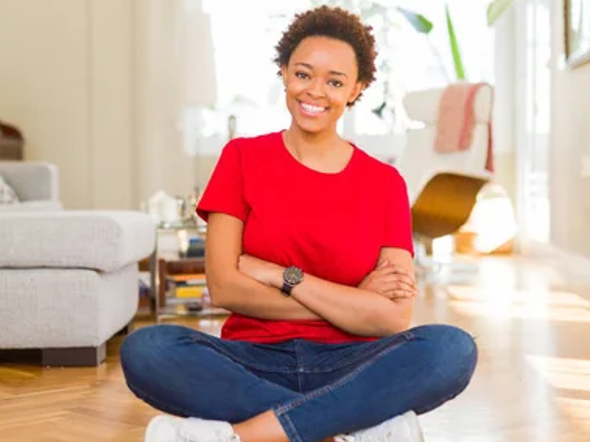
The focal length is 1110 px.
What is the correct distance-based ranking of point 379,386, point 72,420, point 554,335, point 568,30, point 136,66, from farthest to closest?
point 136,66 > point 568,30 > point 554,335 > point 72,420 > point 379,386

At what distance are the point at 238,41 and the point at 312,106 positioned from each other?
644cm

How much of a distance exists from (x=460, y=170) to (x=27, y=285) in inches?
122

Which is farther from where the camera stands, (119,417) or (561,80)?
(561,80)

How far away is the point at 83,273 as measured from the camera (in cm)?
331

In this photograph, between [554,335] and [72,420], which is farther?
[554,335]

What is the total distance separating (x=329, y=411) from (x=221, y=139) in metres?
6.46

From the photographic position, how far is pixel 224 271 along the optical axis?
2.17 metres

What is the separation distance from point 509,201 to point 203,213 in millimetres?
6191

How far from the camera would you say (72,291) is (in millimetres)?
3293

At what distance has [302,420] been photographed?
2.05m

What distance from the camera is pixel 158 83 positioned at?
8412mm

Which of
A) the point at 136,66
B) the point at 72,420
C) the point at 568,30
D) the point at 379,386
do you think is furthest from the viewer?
the point at 136,66

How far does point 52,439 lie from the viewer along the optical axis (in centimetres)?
234

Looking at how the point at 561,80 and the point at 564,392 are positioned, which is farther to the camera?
the point at 561,80

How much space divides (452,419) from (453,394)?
437 millimetres

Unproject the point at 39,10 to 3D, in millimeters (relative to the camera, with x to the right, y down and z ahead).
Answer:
(-1940, -1604, 8406)

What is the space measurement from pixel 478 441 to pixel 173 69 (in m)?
6.41

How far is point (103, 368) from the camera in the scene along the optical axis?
328 centimetres

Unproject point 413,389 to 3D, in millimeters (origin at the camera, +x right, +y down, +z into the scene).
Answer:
(219, 313, 2077)

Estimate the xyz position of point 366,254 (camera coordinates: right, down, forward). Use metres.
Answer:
(0.14, 0.07, 2.23)

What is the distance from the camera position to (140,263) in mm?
5086

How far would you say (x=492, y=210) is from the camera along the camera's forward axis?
26.1ft
